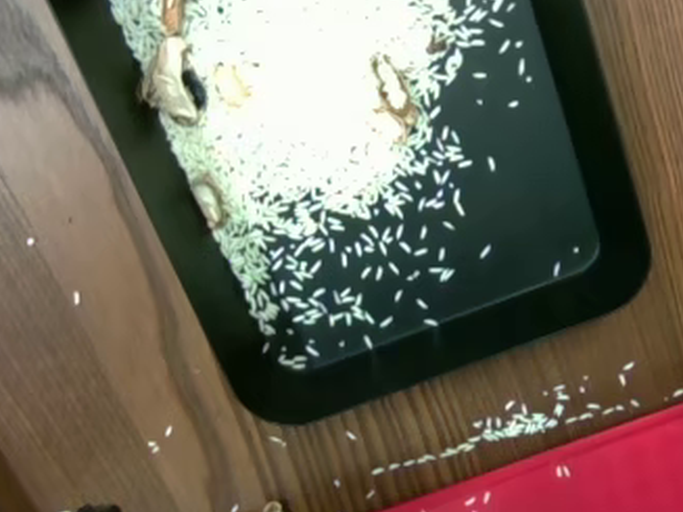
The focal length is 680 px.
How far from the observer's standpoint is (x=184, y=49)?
1.011 ft

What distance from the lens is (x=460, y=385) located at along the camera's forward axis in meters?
0.33

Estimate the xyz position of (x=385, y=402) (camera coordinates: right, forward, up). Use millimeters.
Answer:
(22, 335, -72)

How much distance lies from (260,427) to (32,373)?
0.11 m

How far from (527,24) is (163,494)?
0.932ft

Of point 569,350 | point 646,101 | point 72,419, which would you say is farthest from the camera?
point 72,419

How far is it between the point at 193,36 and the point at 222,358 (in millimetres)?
137

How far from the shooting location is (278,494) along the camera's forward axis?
0.35m

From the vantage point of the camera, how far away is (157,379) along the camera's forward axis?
1.115 ft

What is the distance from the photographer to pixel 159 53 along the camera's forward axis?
0.31m

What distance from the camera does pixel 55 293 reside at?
335mm

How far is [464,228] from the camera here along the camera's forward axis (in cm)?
31.3

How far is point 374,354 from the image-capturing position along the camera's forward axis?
325 millimetres

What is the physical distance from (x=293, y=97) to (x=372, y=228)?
0.218ft

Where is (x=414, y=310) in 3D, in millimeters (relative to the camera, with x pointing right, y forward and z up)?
(35, 322, -26)

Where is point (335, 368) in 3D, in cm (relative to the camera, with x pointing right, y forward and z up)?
(-0.2, 32.8, -5.4)

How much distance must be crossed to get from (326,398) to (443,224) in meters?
0.10

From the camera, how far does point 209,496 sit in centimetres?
35.0

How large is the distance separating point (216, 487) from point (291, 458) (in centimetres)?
4.1

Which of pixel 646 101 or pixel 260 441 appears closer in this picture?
pixel 646 101

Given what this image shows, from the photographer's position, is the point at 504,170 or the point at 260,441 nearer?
the point at 504,170

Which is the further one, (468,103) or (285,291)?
(285,291)

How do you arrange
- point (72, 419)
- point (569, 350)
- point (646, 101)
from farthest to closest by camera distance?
point (72, 419)
point (569, 350)
point (646, 101)
